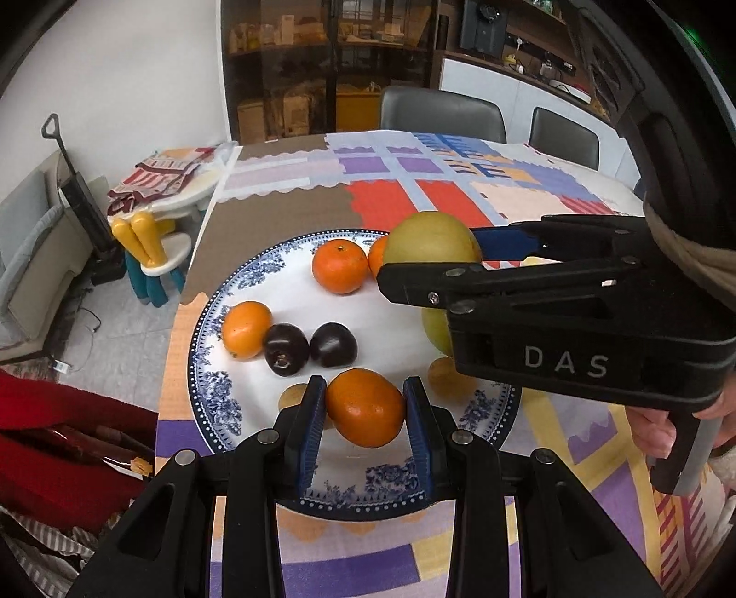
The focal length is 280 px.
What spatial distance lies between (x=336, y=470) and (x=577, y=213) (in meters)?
0.516

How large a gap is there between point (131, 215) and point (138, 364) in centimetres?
61.3

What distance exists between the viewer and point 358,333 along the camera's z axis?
189 mm

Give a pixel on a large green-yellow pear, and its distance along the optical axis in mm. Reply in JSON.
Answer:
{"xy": [430, 244], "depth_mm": 115}

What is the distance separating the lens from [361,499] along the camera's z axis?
113 mm

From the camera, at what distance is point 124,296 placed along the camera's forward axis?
1134 mm

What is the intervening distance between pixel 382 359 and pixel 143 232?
1052mm

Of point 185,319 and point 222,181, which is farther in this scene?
point 222,181

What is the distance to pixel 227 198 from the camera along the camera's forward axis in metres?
0.311

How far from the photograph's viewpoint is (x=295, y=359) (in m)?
0.152

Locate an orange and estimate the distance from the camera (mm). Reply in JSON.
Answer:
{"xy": [365, 407], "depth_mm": 104}

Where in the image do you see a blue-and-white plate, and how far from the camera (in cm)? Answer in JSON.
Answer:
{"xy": [215, 395], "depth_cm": 14.5}

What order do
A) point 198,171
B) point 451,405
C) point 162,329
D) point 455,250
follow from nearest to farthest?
point 455,250
point 451,405
point 198,171
point 162,329

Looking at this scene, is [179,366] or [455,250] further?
[179,366]

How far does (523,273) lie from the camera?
0.072 m

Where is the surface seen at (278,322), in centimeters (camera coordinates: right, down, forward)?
(-6.0, 0.6, 19.1)

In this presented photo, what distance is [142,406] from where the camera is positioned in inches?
31.53

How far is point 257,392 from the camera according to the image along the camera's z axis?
15.7 cm

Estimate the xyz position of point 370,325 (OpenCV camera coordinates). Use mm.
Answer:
(4, 9, 194)

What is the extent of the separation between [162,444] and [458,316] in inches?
6.95
